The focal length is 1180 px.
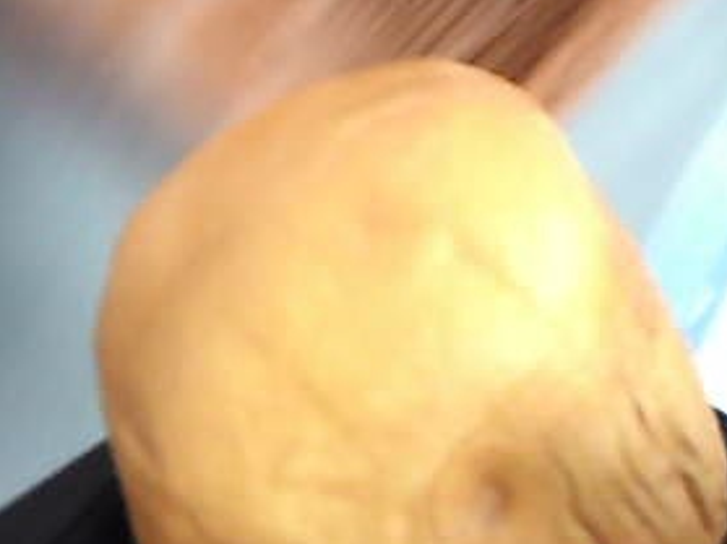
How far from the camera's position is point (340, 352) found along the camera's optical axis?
0.089 meters

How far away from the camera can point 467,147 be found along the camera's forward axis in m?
0.093

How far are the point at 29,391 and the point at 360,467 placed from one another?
0.750ft

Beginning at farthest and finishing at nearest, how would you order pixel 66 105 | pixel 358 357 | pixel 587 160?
pixel 587 160, pixel 66 105, pixel 358 357

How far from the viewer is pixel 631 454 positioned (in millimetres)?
91

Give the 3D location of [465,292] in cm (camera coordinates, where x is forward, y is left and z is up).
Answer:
(8.8, -0.8, -0.2)

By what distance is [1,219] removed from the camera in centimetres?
31.0

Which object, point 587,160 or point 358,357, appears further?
point 587,160

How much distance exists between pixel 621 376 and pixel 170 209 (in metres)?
0.039

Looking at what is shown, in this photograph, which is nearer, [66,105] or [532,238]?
[532,238]

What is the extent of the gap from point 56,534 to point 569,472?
44 mm

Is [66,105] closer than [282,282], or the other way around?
[282,282]

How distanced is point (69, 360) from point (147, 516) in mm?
218

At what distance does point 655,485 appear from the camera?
0.093 meters

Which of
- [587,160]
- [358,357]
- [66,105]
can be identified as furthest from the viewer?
[587,160]

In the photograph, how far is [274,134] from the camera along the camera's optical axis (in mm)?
98

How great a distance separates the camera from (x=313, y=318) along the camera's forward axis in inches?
3.51

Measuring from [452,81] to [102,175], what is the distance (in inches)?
9.39

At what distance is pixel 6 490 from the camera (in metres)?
0.294

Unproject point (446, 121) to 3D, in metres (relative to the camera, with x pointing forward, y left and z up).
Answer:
(0.094, -0.007, 0.012)

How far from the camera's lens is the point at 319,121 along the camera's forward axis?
3.81 inches

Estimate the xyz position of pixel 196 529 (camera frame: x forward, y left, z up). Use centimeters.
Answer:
(9.4, 1.3, -2.0)
